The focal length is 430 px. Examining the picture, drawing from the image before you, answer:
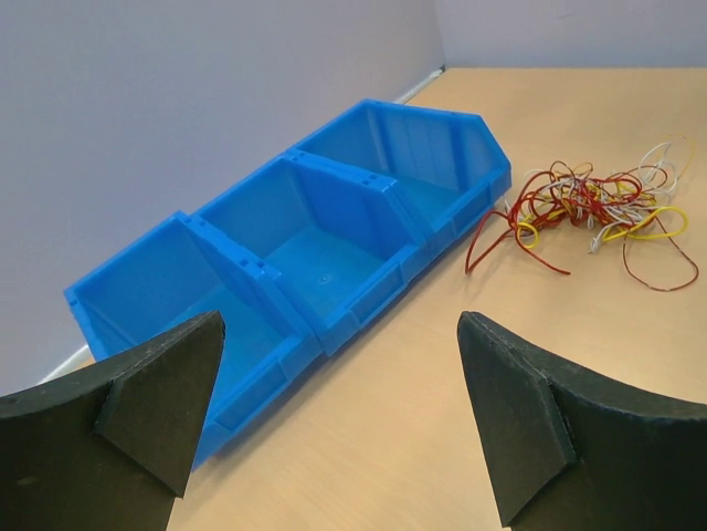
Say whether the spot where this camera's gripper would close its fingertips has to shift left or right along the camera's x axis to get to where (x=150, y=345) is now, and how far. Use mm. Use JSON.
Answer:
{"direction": "left", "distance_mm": 46}

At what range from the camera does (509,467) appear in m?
0.103

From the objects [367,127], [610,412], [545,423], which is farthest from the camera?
[367,127]

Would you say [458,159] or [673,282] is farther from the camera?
[458,159]

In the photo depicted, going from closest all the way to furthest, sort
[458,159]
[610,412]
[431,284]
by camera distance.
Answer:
[610,412] → [431,284] → [458,159]

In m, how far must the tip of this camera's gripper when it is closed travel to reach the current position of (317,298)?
0.361

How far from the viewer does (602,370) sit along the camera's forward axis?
1.157 feet

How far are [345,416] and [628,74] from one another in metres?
0.689

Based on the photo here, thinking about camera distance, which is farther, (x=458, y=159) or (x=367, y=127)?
(x=367, y=127)

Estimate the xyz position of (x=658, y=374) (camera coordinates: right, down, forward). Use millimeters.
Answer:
(238, 81, 337)

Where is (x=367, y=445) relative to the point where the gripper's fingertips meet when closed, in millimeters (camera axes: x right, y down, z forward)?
(15, 130, 214)

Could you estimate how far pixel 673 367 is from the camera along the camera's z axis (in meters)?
0.337

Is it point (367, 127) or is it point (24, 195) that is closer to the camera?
point (24, 195)

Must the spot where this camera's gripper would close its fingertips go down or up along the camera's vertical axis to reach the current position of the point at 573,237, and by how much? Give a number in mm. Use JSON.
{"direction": "up", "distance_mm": 54}

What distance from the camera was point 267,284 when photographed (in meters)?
0.374

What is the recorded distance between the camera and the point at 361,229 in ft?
1.703

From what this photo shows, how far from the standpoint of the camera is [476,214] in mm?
496

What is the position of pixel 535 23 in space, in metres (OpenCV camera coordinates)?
(0.319, -0.443, 0.765)

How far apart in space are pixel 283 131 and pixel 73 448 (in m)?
0.689

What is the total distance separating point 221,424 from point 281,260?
0.265 meters

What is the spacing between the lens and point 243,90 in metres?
0.636

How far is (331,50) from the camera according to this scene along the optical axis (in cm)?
72.5

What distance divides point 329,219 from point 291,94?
0.261 meters

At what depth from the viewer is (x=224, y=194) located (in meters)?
0.530

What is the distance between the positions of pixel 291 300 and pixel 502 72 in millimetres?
686

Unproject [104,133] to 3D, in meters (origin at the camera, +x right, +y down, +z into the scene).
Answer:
(-0.309, -0.169, 0.524)
